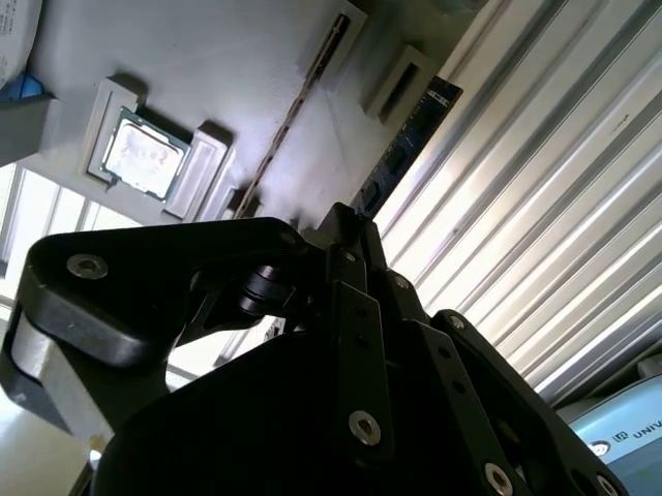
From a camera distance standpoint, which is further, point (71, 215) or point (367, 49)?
point (71, 215)

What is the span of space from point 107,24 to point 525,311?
0.293 metres

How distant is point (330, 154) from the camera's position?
0.219 meters

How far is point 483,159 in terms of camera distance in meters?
0.226

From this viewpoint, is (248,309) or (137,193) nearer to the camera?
(248,309)

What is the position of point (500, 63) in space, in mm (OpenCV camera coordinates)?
(85, -91, 202)

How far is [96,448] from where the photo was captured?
0.208ft

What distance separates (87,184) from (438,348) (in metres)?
0.218

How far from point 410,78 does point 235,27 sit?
0.277 feet

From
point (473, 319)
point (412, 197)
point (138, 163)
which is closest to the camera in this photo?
point (138, 163)

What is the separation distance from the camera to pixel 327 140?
21.5 cm

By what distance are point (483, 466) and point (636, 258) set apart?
0.846ft

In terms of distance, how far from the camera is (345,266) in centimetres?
11.3

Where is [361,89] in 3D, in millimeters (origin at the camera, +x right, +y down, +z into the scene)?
(16, -78, 202)

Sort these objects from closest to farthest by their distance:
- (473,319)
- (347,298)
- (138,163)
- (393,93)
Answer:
(347,298)
(393,93)
(138,163)
(473,319)

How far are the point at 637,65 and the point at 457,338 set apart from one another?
0.623 ft

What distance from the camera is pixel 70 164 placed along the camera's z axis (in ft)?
0.727

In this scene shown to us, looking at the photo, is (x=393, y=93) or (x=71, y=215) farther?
(x=71, y=215)

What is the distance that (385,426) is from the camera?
0.212 ft

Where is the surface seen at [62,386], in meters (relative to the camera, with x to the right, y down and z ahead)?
(-0.046, 0.024, 0.069)

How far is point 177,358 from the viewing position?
0.990 feet

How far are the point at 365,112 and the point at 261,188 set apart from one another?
0.070 meters

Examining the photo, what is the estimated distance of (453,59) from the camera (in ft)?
0.658
